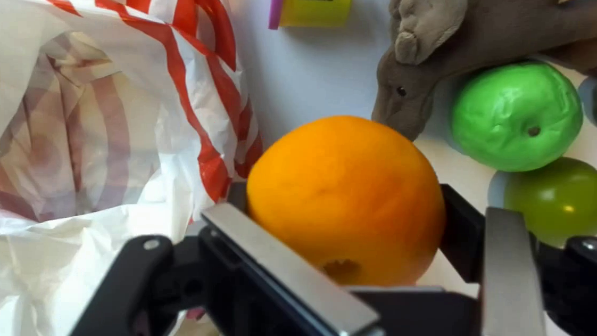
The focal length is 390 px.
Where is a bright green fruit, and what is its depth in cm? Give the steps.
Position in the image: (516, 113)
Endpoints: (508, 65), (524, 170)
Size in pixels = √((524 − 508)² + (170 − 65)²) = 106 px
Actual size ≈ 7.4 cm
Distance from the camera = focal length × actual size ÷ size in pixels = 390 × 7.4 ÷ 106 = 27.2 cm
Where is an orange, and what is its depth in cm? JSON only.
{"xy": [343, 194], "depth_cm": 12.0}
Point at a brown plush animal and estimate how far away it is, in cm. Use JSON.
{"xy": [516, 23], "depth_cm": 24.8}
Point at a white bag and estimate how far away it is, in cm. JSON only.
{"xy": [88, 105], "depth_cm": 35.0}
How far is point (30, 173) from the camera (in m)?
0.363
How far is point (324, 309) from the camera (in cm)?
7.4
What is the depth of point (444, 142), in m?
0.326
